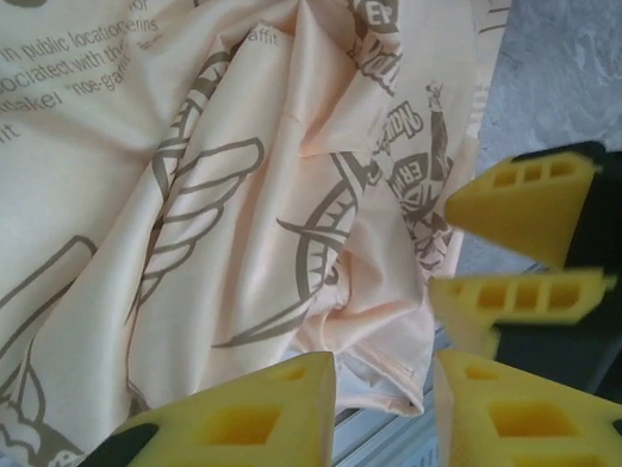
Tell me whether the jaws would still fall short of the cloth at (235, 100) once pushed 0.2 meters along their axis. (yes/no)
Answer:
No
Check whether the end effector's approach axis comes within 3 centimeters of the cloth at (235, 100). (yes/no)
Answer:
No
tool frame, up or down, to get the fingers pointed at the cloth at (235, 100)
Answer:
Up
